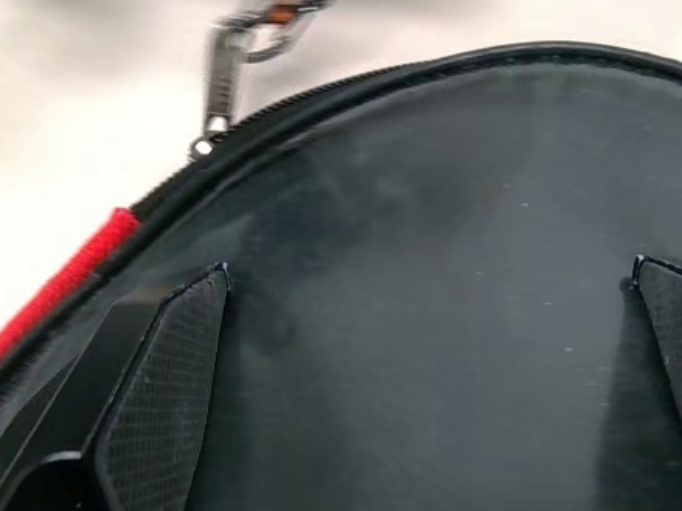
**Report the point-to-point distance between the surface at [213, 365] and the surface at [591, 385]. No need to be exact.**
6cm

**What's the distance to the surface at [336, 373] from the camera position? No need to be exact.**
10cm

**what is distance of the surface at [541, 198] to the camera
No need to be exact.**
11cm

